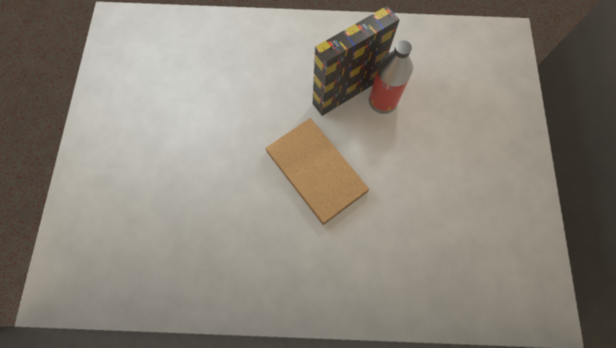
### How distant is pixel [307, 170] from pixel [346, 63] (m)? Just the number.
0.23

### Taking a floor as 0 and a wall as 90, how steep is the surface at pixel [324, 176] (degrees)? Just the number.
0

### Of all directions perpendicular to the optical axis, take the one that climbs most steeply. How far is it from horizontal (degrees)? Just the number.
19

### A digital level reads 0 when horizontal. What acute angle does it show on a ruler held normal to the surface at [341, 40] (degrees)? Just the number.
90

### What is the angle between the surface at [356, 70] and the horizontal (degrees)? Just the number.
90

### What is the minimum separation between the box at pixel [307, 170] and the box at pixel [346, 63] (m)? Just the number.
0.03

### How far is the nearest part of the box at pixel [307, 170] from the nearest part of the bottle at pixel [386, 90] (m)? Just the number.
0.13

